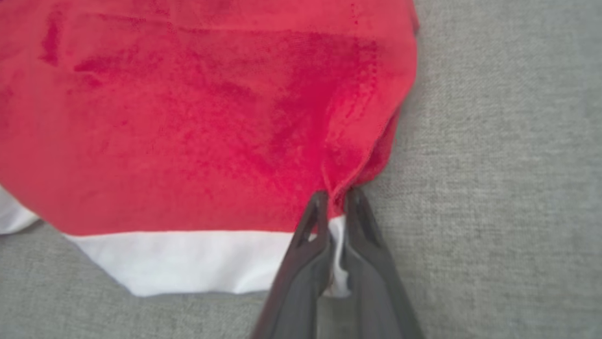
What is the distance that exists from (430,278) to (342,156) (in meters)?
0.042

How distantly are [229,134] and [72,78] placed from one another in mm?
74

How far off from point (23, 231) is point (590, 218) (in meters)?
0.211

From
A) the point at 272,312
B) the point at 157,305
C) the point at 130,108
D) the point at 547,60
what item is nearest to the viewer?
the point at 272,312

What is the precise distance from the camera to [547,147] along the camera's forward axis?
0.078 metres

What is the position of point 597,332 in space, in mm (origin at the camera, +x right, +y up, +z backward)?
(64, -36, -61)

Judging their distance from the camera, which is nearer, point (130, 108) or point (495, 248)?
point (495, 248)

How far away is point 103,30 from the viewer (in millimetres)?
137

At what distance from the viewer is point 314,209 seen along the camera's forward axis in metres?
0.091

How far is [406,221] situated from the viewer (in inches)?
3.37

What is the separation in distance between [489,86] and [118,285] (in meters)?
0.141

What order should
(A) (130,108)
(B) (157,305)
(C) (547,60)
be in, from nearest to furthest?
(C) (547,60)
(B) (157,305)
(A) (130,108)

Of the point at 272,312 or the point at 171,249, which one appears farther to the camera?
the point at 171,249

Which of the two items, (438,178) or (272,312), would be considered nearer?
(272,312)

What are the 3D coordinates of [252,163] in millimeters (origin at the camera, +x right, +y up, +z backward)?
(-16, 2, -111)

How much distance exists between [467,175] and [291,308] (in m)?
0.057

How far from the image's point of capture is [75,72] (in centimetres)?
13.7

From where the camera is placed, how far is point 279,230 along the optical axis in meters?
0.101

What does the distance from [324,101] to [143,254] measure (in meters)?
0.079

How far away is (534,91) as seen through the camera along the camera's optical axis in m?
0.084

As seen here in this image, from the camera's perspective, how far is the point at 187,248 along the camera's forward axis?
10.8 cm

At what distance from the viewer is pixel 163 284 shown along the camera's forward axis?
108mm

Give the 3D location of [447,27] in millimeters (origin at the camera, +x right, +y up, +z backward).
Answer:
(50, 49, -104)
